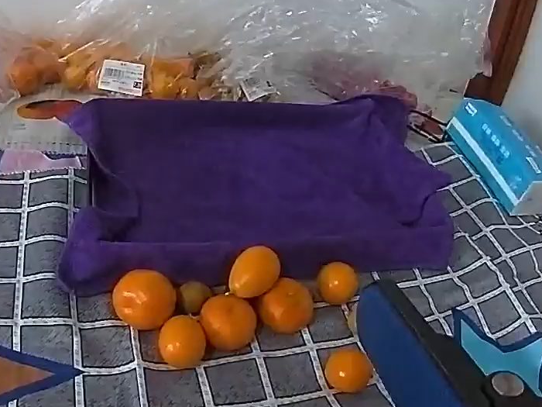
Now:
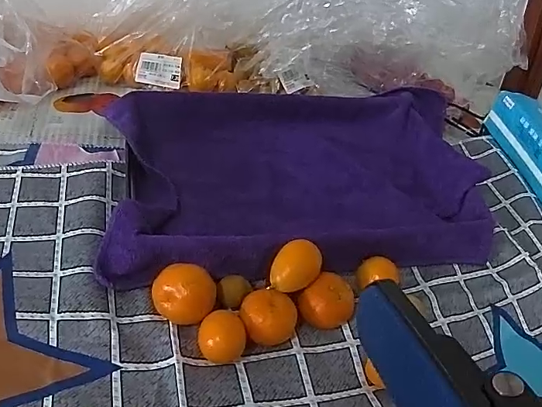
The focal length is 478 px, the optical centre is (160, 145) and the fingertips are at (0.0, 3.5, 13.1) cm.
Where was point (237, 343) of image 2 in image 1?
[197, 348]
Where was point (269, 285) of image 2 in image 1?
[228, 291]
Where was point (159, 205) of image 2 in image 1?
[120, 212]
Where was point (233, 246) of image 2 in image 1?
[193, 253]
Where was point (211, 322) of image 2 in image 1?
[172, 327]
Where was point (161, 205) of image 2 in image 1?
[122, 212]
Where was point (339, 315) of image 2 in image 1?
[298, 320]
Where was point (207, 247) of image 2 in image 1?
[167, 254]
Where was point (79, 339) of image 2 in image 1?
[42, 344]
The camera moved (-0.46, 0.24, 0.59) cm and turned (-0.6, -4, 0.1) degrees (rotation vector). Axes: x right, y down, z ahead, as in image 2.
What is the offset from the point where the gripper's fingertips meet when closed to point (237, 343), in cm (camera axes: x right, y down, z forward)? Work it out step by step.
In image 1: (197, 348)
Lens distortion: too large to triangulate
Depth by eye ≈ 28.1 cm
Right of the camera ≈ 4.9 cm
Down from the camera ≈ 12.5 cm
From the fingertips = (right, down, depth) − fingertips = (4.9, 12.5, 28.1) − (0.0, 3.5, 13.1) = (4.9, 9.0, 15.0) cm
If I closed now, would that point be between the fingertips? no
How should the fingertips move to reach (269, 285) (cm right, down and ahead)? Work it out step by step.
In image 1: (228, 291)
Lens distortion: small
Corrected for the turn = (228, 291) rotated by (0.6, 4, -0.1) degrees = (262, 287)
Parallax in x = 262 − 269 = -7 px, too small to triangulate
Depth by eye ≈ 33.5 cm
Right of the camera ≈ 8.1 cm
Down from the camera ≈ 10.3 cm
From the fingertips = (right, down, depth) − fingertips = (8.1, 10.3, 33.5) − (0.0, 3.5, 13.1) = (8.1, 6.8, 20.4) cm
If I closed now, would that point be between the fingertips? no
